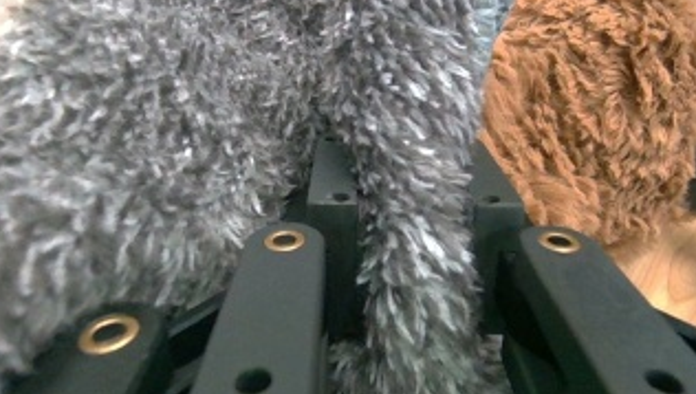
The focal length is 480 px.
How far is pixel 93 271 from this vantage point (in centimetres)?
6.9

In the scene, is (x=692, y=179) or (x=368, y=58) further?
(x=692, y=179)

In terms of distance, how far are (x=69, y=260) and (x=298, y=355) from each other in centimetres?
3.5

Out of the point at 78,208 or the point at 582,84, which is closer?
the point at 78,208

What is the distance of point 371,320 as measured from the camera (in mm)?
80

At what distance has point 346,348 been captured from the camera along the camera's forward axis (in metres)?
0.09

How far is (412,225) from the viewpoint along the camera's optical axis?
0.08 meters

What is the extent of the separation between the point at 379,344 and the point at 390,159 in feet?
0.10

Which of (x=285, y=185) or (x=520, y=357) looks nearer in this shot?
(x=520, y=357)

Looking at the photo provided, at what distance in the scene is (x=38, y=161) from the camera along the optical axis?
0.236ft

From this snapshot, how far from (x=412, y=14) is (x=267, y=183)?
4.4cm

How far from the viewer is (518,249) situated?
0.245 feet

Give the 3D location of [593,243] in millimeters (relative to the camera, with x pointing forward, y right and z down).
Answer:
(74, 39, 7)

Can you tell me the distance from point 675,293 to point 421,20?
240mm

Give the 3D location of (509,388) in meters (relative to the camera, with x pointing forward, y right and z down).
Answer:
(0.077, 0.026, 0.031)

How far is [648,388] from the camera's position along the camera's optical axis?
49 millimetres

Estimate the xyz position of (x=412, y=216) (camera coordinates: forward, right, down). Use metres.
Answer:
(0.081, 0.011, 0.003)

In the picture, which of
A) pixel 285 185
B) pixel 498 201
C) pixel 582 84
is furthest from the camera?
pixel 582 84

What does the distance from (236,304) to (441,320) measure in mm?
33

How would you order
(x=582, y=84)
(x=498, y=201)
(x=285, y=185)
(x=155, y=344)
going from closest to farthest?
(x=155, y=344) → (x=498, y=201) → (x=285, y=185) → (x=582, y=84)

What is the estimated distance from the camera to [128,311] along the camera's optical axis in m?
0.07

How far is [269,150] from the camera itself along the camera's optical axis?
0.10 metres

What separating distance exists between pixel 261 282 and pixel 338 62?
0.05 meters
